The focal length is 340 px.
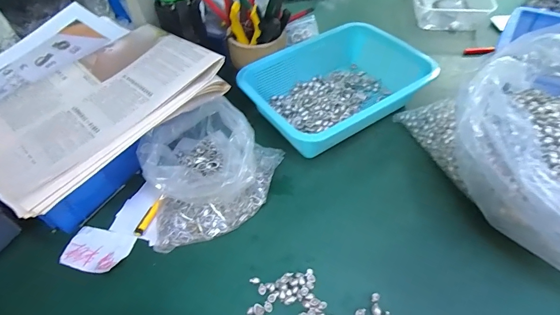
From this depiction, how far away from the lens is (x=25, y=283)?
1.291 ft

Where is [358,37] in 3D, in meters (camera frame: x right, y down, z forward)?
(0.135, -0.207, 0.582)

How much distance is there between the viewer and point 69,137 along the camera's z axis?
0.390m

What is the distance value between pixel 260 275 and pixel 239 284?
26 millimetres

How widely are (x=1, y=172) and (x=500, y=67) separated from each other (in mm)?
563

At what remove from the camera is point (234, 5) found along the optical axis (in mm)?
477

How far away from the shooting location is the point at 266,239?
0.414 m

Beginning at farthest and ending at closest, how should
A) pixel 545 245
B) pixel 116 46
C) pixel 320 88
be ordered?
pixel 320 88, pixel 116 46, pixel 545 245

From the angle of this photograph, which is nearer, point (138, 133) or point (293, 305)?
point (293, 305)

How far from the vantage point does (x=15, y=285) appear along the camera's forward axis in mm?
394

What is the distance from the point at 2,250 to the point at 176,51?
0.331 metres

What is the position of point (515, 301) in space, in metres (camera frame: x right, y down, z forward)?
(0.246, 0.151, 0.352)

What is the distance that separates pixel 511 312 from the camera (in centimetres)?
34.6

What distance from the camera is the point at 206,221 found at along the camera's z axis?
0.414 m

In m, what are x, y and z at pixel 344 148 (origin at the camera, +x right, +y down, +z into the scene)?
(0.096, -0.013, 0.505)

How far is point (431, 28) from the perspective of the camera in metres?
0.698

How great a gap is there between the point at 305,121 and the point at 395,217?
7.66 inches

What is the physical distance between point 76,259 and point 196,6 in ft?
1.271

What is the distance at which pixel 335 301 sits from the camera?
1.186 feet

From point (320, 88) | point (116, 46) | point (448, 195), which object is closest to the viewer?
point (448, 195)

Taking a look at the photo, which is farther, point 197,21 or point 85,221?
point 197,21

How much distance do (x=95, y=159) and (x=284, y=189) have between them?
0.750 feet
